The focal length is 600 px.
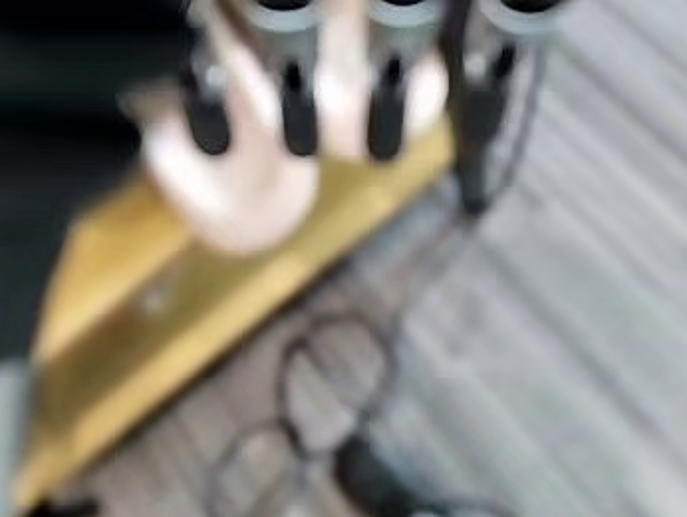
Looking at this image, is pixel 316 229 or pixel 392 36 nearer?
pixel 392 36

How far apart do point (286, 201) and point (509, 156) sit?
1.063 ft

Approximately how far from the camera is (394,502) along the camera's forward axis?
538 millimetres

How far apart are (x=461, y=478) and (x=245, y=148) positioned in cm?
35.1

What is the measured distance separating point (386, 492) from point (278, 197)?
322mm

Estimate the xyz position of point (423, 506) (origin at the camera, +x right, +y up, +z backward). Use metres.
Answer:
(0.070, -0.213, -0.532)

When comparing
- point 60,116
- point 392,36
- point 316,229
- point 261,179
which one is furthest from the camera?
point 316,229

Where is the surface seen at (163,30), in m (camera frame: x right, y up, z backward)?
(-0.025, 0.032, -0.083)

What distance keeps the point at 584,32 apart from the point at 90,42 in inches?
24.18

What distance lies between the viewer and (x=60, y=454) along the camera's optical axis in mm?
542

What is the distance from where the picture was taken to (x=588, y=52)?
59.1 centimetres

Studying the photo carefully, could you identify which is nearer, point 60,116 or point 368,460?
point 60,116

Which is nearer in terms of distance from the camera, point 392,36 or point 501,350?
point 392,36

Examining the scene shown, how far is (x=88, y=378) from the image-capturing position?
550 millimetres

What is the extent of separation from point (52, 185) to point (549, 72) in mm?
583

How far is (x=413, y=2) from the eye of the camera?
11.6 cm

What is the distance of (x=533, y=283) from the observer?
55.4 cm

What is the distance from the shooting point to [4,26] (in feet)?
0.28

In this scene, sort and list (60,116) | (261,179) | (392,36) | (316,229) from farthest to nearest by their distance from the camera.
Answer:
(316,229) > (261,179) > (392,36) > (60,116)

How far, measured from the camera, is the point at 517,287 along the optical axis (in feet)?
1.83

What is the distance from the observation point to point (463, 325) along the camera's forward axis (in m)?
0.56

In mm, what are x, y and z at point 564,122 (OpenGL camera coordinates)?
(218, 134, -581)

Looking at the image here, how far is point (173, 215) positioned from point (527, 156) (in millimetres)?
357
